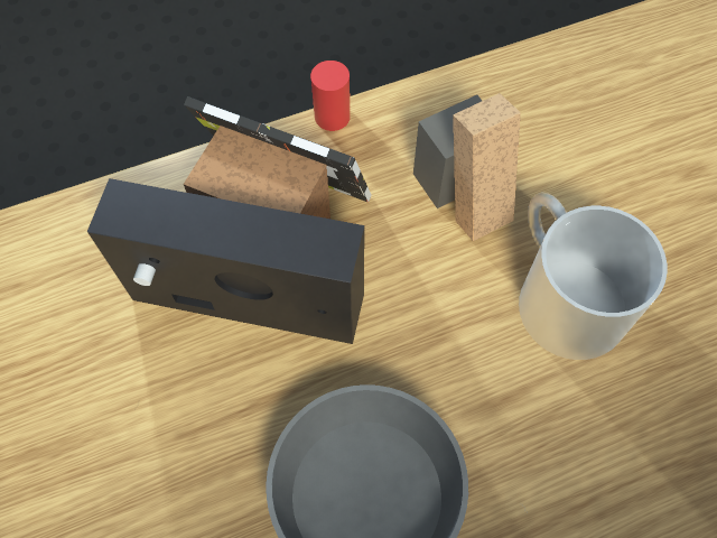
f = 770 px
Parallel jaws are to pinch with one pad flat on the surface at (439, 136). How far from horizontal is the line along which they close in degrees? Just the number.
90

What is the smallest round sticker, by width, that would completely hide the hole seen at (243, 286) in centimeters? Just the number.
4.3

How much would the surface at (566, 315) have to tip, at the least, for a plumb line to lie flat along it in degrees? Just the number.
0

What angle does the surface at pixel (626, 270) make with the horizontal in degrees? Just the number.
90

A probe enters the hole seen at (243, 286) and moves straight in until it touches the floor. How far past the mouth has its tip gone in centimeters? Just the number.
0.4

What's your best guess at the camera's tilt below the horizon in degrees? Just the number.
64

